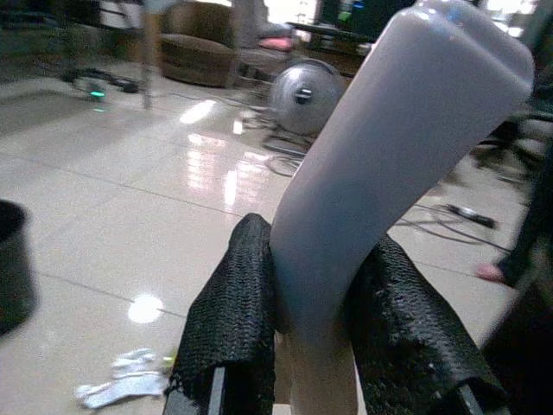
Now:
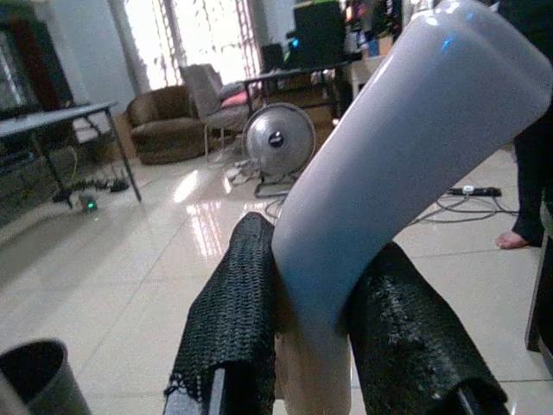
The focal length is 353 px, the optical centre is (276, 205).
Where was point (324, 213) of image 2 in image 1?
moved
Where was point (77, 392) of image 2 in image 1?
[31, 264]
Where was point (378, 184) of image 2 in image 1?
moved
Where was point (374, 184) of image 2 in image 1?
moved
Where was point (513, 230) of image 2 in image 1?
[496, 264]
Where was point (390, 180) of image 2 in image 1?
moved
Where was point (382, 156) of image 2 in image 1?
moved
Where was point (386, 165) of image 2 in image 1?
moved
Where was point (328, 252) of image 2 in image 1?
moved
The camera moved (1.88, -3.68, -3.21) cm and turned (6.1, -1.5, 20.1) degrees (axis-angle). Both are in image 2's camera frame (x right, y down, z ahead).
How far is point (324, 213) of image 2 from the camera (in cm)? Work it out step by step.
Same point in image 1: it moved, so can't triangulate
Estimated depth ≈ 6.9 cm
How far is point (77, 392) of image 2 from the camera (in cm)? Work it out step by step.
Same point in image 1: (31, 264)
Lens distortion: small
With the camera's turn undone = (31, 264) rotated by (-6.1, 1.5, -20.1) degrees = (78, 383)
Shift in y = 383 − 392 = -9 px, too small to triangulate
Estimated depth ≈ 79.8 cm
